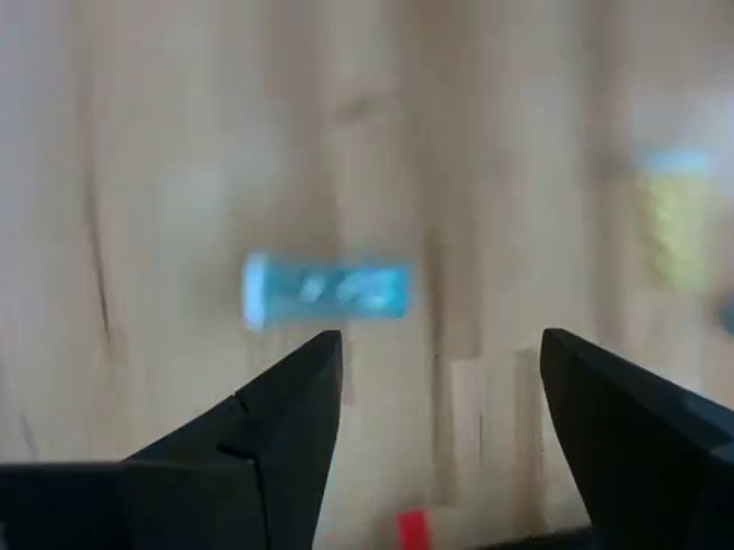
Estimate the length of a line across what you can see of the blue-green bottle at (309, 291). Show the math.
Physical size ≈ 6.9 cm
Endpoints: (242, 291), (410, 291)
Apparent size = 410 - 242 = 168 px
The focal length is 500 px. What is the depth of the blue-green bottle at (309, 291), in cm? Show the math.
Distance from the camera = focal length × physical size / apparent size = 500 × 6.9 / 168 = 20.5 cm
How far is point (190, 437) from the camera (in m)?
0.06
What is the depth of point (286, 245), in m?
0.20
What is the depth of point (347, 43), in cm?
20.0
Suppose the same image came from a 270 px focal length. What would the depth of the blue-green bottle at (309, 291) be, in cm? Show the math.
Distance from the camera = focal length × physical size / apparent size = 270 × 6.9 / 168 = 11.1 cm
